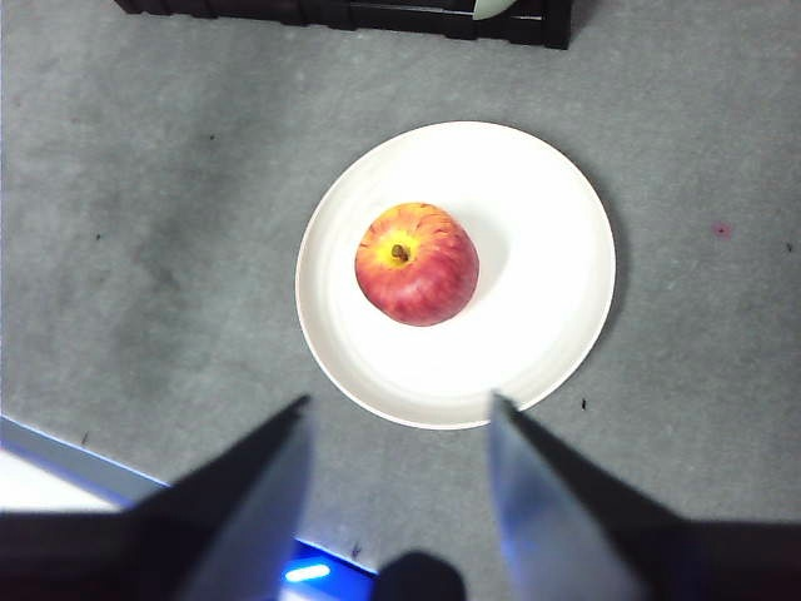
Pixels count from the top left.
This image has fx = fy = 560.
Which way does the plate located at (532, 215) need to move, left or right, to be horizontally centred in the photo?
Left.

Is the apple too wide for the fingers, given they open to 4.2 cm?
Yes.

